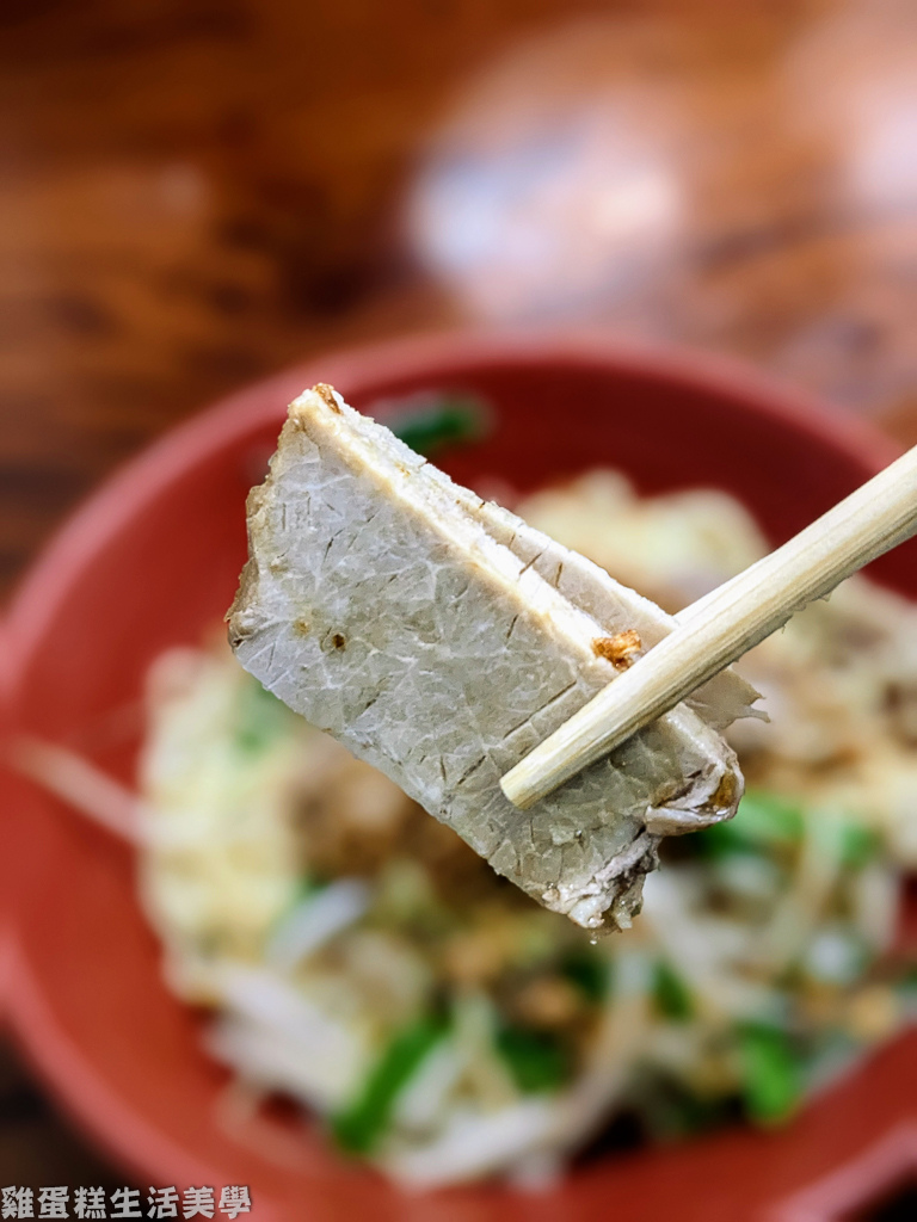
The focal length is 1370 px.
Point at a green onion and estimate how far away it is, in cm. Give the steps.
Pixel: (387, 1085)
Edge pixels: (343, 1148), (436, 1014)
Size in pixels = √((436 - 343)² + (1148 - 1014)²) = 163 px
True size ≈ 3.1 cm
Distance from the camera = focal length × true size / size in pixels = 1370 × 3.1 / 163 = 26.1 cm
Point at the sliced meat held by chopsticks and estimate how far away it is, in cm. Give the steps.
Pixel: (467, 660)
Edge pixels: (269, 476), (658, 835)
Size in pixels = √((658 - 269)² + (835 - 476)²) = 529 px
True size ≈ 5.2 cm
Distance from the camera = focal length × true size / size in pixels = 1370 × 5.2 / 529 = 13.5 cm
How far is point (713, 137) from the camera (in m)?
0.335
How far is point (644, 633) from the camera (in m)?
0.130
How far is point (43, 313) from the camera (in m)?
0.318
